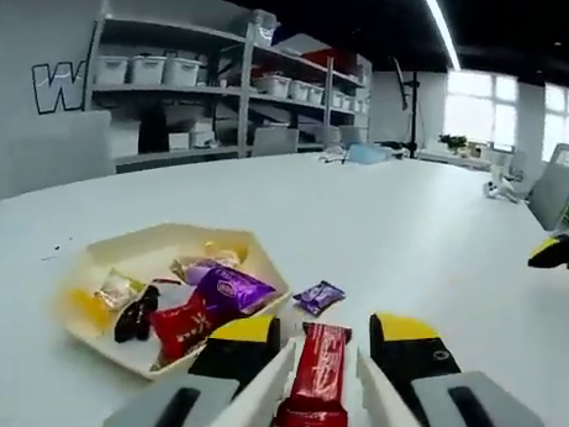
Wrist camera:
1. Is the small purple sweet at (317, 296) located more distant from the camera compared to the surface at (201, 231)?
No.
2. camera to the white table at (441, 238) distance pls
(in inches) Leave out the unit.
13.3
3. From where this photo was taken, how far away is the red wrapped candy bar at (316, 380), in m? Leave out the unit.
0.123
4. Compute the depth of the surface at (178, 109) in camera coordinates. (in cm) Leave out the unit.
239.6
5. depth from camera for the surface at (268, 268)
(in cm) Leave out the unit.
21.9
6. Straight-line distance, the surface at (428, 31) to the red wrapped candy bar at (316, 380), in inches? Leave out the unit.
182.1
